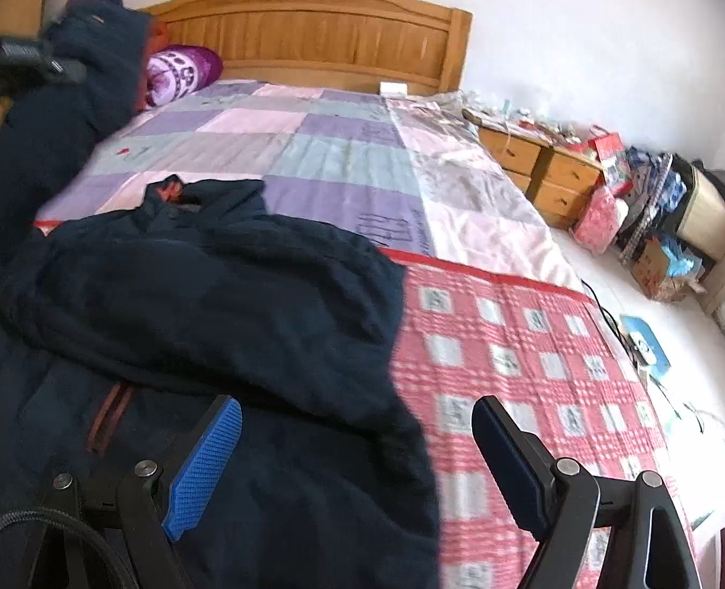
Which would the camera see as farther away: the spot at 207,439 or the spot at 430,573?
The spot at 430,573.
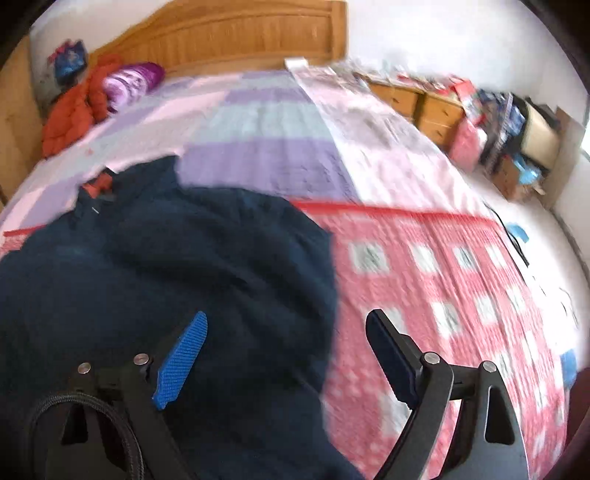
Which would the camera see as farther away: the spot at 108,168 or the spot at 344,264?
The spot at 108,168.
